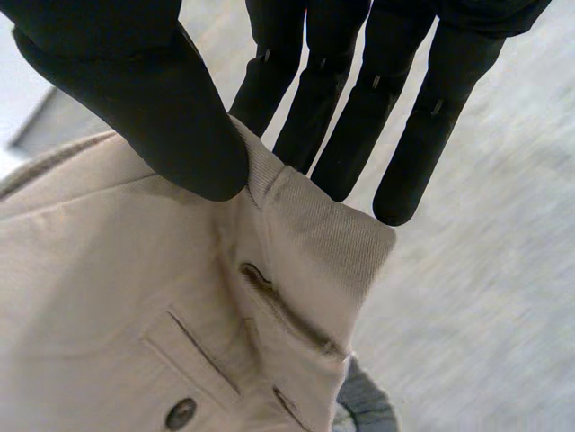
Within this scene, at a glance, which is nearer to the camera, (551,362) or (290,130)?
(290,130)

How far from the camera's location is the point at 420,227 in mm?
509

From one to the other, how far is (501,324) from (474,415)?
0.399 feet

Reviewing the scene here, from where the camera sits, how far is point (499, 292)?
467mm

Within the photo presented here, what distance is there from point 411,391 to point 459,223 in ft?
0.785

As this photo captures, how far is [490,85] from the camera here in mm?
511

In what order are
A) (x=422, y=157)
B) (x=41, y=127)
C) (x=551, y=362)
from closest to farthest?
(x=422, y=157) → (x=551, y=362) → (x=41, y=127)

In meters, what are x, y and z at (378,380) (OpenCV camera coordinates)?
(0.132, 0.233, 0.491)

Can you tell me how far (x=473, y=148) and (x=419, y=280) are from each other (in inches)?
8.06

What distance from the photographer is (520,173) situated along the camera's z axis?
48.2 cm

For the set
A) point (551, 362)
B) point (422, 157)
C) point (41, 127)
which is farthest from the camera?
point (41, 127)

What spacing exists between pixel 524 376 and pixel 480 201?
0.756ft

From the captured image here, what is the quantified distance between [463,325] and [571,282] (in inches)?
5.60

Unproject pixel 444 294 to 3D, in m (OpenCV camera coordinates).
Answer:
(0.220, 0.113, 0.486)

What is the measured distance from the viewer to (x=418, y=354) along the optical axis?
0.483 metres

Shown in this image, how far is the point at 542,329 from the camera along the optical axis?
1.465ft

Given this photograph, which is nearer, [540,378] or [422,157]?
[422,157]

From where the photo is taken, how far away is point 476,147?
1.653ft

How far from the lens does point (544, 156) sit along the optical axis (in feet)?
1.562

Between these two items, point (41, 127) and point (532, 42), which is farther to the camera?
point (41, 127)

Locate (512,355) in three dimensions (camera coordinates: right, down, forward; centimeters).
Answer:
(29.4, 18.4, 45.1)

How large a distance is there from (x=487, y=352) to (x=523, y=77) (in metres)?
0.384

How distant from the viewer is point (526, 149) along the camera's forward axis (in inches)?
19.05
